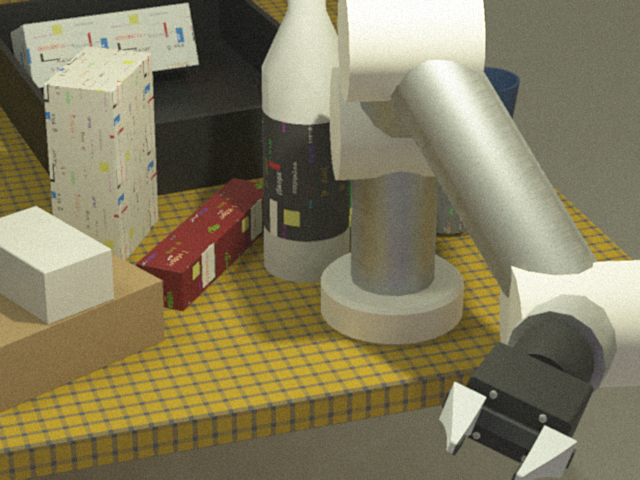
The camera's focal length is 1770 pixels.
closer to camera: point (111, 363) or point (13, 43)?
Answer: point (111, 363)
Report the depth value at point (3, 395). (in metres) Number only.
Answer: 1.35
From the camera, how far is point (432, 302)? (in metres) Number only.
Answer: 1.44
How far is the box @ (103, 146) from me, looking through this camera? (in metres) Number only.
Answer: 1.53
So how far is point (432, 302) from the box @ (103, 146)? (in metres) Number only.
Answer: 0.32
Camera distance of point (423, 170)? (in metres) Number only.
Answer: 1.40
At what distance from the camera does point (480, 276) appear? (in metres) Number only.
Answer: 1.56
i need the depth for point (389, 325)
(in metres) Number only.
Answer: 1.44
